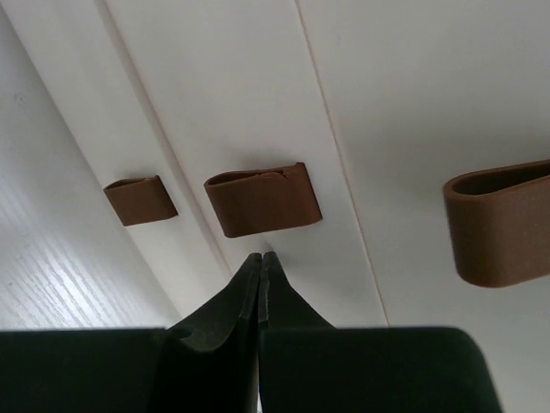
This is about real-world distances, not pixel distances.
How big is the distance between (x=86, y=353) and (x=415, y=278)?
99 millimetres

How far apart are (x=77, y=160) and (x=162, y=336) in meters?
0.196

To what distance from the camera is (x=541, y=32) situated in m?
0.065

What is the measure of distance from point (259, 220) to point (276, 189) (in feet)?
0.044

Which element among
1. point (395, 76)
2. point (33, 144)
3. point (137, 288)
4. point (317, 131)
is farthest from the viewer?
point (137, 288)

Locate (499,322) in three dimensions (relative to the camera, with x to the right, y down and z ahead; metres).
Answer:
(0.062, 0.032, 0.102)

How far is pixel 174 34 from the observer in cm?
11.6

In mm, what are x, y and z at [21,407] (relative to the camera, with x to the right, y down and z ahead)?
(-20, 16, 30)

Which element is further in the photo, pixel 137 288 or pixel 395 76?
pixel 137 288

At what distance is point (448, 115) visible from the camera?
8.1 cm

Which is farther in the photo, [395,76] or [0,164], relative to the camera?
[0,164]

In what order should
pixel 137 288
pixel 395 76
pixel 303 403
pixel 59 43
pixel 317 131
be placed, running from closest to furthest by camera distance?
pixel 303 403
pixel 395 76
pixel 317 131
pixel 59 43
pixel 137 288

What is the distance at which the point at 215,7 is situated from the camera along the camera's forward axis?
0.335 ft

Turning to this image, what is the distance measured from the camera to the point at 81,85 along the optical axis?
0.165 metres

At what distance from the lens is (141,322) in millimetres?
231

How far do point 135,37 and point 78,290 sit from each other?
14.0 cm

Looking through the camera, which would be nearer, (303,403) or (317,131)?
(303,403)

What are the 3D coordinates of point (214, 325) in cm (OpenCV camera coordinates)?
(-1.3, 2.5, 7.9)

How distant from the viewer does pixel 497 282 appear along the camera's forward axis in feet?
0.238

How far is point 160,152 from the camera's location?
15.4 cm

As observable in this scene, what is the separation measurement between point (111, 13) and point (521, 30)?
12.2cm

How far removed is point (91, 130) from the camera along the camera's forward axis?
182 millimetres
